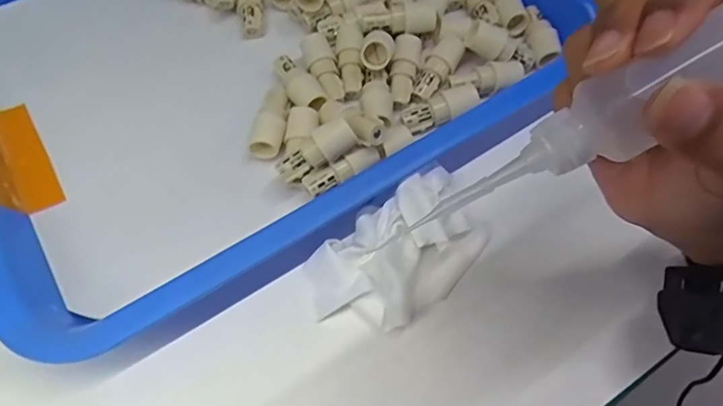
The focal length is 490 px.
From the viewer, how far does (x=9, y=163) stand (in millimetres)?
321

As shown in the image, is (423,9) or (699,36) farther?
(423,9)

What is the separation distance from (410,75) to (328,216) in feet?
0.425

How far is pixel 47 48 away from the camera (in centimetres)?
37.4

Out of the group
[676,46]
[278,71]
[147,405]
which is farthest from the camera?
[278,71]

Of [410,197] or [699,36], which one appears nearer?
[699,36]

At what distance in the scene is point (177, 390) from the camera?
0.277m

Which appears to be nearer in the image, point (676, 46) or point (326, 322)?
point (676, 46)

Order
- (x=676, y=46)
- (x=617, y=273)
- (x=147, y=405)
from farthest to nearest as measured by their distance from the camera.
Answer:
(x=617, y=273), (x=147, y=405), (x=676, y=46)

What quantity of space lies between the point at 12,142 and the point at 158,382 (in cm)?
19.5

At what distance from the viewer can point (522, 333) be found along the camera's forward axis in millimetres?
291

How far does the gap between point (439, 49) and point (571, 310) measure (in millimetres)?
211

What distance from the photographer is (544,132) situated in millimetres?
164

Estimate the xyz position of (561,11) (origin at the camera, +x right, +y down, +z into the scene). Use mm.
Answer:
(164, -157, 398)

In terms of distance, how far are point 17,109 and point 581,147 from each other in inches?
14.52

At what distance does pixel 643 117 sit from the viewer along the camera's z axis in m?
0.143

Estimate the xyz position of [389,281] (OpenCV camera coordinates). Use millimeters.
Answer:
(16, 46, 282)

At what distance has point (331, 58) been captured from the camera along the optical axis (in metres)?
0.348

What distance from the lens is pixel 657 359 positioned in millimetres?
282

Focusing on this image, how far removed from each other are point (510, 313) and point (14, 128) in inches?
13.92

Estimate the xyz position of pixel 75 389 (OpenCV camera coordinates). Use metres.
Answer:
(-0.157, 0.102, 0.266)

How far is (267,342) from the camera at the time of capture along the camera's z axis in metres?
0.290

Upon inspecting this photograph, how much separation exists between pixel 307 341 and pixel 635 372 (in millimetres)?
190
